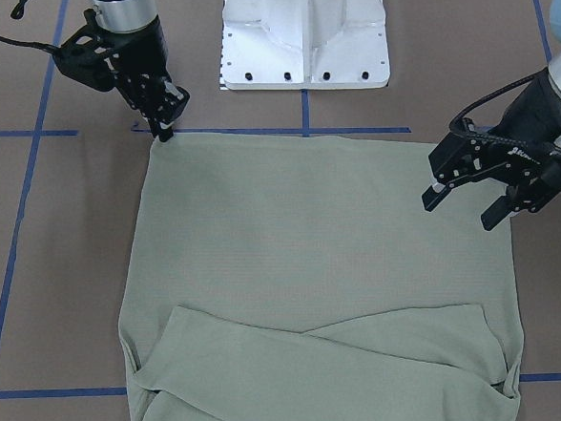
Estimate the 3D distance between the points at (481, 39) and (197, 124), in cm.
48.8
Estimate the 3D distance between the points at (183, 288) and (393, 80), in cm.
46.8
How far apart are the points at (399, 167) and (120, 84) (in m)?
0.407
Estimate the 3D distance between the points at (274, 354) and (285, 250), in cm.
15.4
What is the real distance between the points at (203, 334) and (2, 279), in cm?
28.6
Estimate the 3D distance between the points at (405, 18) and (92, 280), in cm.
65.9
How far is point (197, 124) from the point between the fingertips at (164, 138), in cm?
5.9
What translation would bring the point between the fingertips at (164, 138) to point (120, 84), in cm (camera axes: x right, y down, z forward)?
-4.4, -6.1, -5.8
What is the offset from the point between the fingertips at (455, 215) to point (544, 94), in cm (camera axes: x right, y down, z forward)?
5.8, -9.0, -13.0
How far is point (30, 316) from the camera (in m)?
0.851
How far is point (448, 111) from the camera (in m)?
1.027
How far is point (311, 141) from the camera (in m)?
0.982
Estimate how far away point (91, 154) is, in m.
0.965
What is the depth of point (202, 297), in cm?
87.6
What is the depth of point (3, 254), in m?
0.888
